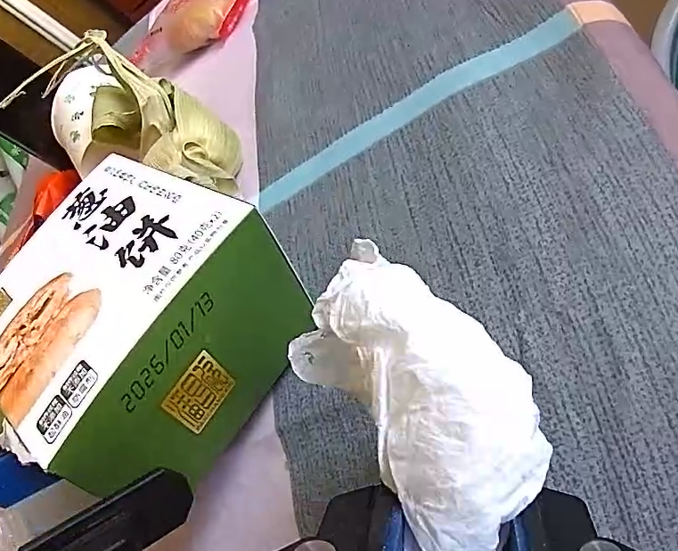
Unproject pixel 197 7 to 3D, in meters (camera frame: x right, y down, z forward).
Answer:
(-0.109, -0.190, 0.352)

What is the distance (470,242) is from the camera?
0.17m

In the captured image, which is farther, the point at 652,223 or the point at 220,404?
the point at 220,404

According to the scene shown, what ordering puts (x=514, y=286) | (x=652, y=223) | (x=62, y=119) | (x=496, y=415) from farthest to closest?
1. (x=62, y=119)
2. (x=514, y=286)
3. (x=652, y=223)
4. (x=496, y=415)

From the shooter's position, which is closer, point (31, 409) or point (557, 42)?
point (31, 409)

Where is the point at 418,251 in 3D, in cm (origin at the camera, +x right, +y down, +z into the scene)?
(2.7, -0.8, 18.5)

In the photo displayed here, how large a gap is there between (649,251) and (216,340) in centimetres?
12.9

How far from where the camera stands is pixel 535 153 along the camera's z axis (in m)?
0.17

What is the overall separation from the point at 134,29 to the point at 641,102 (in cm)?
53.0

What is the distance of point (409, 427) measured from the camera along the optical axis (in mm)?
87

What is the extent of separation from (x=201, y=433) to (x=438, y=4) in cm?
20.8

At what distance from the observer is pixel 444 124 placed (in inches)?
7.84

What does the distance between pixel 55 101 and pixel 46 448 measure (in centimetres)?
29.1

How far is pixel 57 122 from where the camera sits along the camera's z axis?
13.02 inches

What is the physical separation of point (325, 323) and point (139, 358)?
0.06 m

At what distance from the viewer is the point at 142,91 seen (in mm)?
260

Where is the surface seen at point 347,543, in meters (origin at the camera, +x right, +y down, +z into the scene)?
(0.000, 0.043, 0.082)

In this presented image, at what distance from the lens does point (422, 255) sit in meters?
0.18

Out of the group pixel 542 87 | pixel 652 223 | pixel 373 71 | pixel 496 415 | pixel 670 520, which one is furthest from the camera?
pixel 373 71

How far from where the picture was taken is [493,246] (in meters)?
0.17

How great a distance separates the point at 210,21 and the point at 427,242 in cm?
26.4

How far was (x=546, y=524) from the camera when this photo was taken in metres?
0.08

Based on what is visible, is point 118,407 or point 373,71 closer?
point 118,407
